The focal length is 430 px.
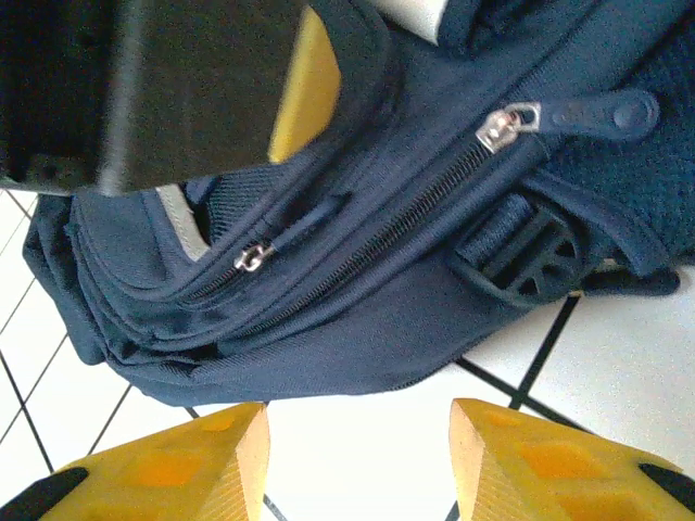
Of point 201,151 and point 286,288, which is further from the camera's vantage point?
point 286,288

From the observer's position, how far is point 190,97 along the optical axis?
85 mm

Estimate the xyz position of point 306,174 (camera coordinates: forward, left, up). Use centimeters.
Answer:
(14.0, 1.3, 3.0)

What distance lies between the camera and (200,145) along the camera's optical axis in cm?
9.1

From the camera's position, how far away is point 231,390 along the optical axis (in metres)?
0.174

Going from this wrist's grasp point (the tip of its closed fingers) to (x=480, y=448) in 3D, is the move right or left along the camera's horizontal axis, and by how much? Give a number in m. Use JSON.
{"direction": "right", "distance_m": 0.020}

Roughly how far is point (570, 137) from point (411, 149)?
4.8 cm

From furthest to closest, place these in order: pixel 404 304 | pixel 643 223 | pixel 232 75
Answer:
pixel 404 304, pixel 643 223, pixel 232 75

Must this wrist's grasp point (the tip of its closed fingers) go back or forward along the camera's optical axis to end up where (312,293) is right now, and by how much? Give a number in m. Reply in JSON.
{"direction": "forward", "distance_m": 0.056}

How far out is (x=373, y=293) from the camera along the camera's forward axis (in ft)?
0.485

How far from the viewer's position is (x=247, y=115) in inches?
3.73

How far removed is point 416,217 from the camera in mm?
140

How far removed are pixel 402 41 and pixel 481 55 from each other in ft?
0.101

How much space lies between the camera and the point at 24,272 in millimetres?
403

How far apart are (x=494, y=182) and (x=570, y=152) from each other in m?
0.024

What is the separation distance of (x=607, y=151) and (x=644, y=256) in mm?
32

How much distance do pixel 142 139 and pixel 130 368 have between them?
13.7cm

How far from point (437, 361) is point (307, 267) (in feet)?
0.184

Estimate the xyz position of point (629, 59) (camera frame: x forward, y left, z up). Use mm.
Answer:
(122, -81, 59)

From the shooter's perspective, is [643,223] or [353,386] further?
[353,386]

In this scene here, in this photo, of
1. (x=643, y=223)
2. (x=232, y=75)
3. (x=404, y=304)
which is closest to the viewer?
(x=232, y=75)

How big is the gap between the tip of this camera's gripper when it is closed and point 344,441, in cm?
10.2

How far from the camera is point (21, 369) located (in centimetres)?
34.5

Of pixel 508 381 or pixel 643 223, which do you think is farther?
pixel 508 381

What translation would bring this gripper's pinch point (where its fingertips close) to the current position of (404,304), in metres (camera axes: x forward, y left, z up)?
(0.051, -0.017, 0.021)

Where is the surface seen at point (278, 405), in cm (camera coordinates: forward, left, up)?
(21.0, 3.4, -6.9)

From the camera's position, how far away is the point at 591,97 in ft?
0.401
